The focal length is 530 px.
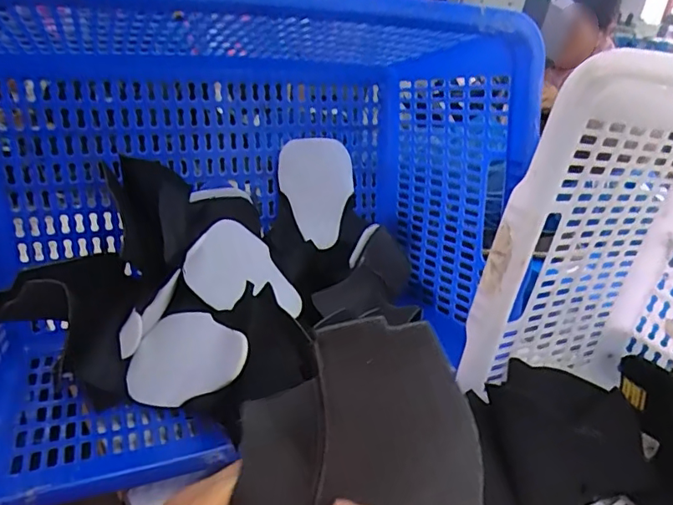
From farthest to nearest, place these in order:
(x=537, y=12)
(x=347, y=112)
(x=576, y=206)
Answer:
(x=537, y=12)
(x=347, y=112)
(x=576, y=206)

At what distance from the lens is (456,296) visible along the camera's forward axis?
67.0 centimetres

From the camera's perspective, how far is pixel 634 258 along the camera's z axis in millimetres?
607

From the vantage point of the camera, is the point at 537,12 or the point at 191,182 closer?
the point at 191,182

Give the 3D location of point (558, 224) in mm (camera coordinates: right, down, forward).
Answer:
(206, -26, 494)

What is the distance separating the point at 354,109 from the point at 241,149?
16.2cm

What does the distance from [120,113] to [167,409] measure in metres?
0.327

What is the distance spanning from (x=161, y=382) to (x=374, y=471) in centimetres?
33.2

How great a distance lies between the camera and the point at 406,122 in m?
0.709

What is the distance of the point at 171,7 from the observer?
42.1cm

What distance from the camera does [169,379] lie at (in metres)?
0.532

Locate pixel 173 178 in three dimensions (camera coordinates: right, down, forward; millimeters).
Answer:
(-175, -79, 569)

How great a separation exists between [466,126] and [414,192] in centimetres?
12.8

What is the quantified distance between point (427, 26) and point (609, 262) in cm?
32.3

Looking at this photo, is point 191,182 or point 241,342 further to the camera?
point 191,182

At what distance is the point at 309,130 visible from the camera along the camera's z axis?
67.0cm

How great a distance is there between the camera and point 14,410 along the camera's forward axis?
1.694 feet

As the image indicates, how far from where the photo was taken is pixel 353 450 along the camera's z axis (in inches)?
10.47

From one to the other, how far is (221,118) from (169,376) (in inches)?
11.99

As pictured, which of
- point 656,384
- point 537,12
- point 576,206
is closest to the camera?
point 576,206

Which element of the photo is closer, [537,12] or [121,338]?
[121,338]

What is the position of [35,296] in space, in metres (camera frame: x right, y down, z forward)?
(-0.263, 0.038, 0.464)

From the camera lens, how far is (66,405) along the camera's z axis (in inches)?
21.00
